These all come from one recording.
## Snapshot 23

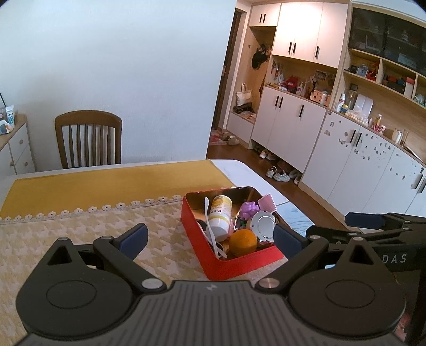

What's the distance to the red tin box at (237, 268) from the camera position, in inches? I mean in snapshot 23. 12.3 inches
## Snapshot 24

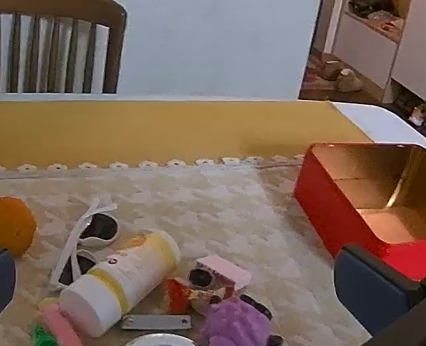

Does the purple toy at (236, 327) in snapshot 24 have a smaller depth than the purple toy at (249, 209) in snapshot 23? Yes
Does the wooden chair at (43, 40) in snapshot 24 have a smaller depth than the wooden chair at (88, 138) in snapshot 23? No
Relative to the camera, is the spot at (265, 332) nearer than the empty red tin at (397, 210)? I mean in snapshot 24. Yes
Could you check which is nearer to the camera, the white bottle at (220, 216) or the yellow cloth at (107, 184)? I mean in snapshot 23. The white bottle
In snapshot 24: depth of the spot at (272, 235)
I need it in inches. 20.5 inches
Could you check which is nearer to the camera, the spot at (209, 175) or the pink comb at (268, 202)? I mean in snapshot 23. The pink comb at (268, 202)
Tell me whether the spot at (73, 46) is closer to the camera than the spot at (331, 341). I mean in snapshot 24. No
